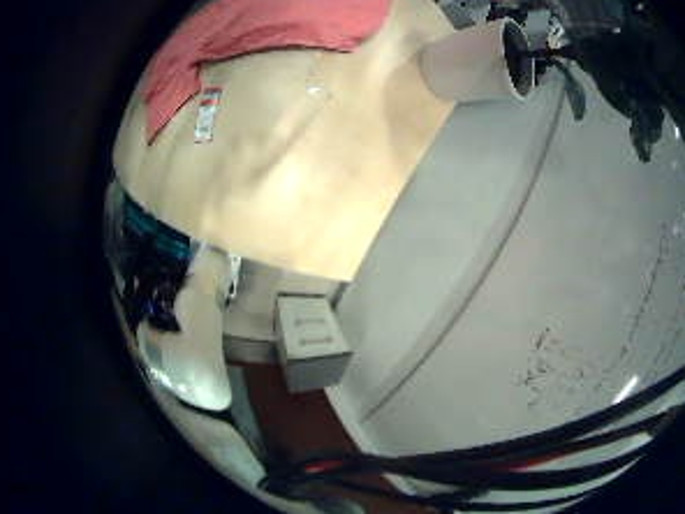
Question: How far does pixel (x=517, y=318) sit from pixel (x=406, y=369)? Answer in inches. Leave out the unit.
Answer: 23.6

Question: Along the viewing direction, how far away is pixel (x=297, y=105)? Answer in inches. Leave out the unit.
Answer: 9.7

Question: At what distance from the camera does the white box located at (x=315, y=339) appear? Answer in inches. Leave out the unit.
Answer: 42.4

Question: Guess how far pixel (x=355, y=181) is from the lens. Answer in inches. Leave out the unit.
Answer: 13.9

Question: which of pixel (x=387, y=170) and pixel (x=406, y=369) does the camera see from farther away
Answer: pixel (x=406, y=369)

